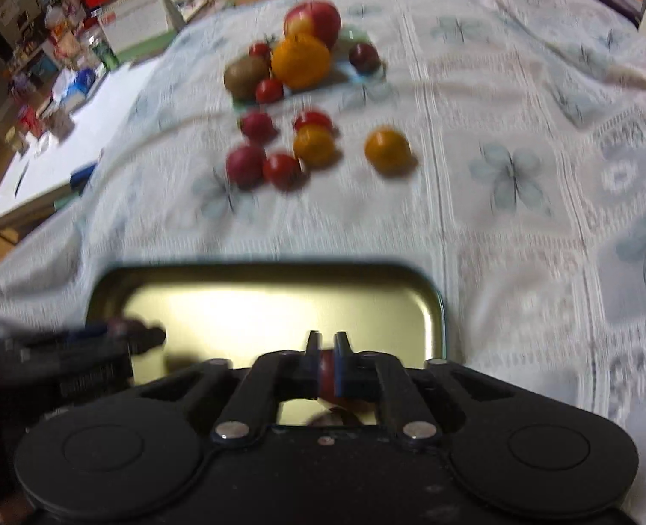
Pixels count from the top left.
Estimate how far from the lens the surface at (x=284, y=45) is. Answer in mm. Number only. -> 294
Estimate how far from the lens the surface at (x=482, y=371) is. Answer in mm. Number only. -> 174
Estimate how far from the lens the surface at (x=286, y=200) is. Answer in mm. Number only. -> 283
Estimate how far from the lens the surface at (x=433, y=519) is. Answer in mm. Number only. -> 33
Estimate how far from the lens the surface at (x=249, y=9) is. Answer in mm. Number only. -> 544
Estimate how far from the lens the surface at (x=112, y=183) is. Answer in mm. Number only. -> 345
